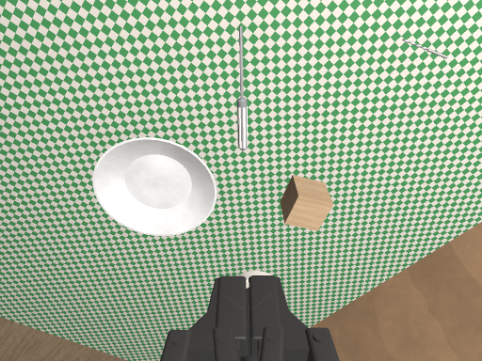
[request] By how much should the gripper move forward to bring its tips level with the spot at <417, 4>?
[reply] 30.3 centimetres.
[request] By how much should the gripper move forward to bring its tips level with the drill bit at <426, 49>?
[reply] 30.0 centimetres.
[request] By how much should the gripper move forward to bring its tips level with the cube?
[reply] 24.8 centimetres.
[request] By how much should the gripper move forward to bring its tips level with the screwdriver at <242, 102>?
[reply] 28.5 centimetres.
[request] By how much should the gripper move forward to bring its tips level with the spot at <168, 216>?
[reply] 28.3 centimetres.
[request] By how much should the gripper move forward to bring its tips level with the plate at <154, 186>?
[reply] 28.9 centimetres.
